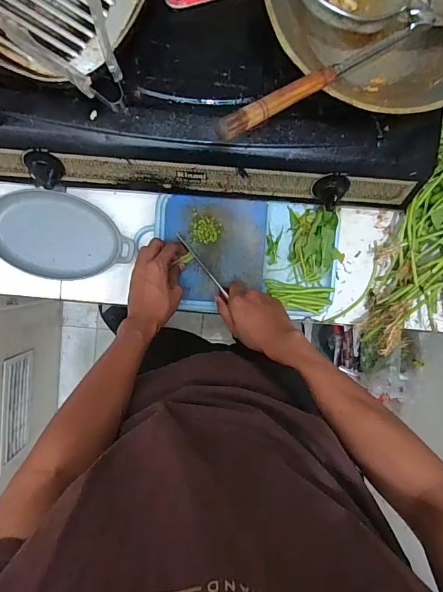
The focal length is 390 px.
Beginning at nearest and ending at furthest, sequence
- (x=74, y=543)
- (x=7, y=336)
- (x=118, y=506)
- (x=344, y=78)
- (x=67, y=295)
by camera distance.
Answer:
(x=74, y=543) < (x=118, y=506) < (x=344, y=78) < (x=67, y=295) < (x=7, y=336)

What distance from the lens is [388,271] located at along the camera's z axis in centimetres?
68.6

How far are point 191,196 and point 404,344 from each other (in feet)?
2.69

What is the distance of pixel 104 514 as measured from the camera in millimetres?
258

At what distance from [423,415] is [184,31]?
1.05 meters

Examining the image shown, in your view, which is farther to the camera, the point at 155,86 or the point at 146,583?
the point at 155,86

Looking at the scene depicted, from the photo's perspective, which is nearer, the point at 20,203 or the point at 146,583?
the point at 146,583

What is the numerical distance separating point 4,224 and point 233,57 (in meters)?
0.43

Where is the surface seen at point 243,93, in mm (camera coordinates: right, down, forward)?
(30, -273, 547)

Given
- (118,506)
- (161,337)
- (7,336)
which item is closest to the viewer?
(118,506)

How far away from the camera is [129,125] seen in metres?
0.54

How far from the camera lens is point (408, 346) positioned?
3.717ft

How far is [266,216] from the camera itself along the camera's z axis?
26.79 inches

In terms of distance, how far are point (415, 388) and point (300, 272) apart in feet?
2.17

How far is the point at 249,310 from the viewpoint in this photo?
1.867 ft

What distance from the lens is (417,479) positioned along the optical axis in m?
0.38

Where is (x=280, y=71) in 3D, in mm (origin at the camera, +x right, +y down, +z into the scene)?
(79, -298, 539)

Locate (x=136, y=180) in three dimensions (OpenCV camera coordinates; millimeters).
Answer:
(-127, -172, 599)

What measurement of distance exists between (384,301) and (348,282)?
70 mm

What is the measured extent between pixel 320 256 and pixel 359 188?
0.12 metres

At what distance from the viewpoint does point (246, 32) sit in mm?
537

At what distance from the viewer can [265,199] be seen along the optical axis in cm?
65.7

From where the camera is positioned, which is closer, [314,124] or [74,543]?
[74,543]
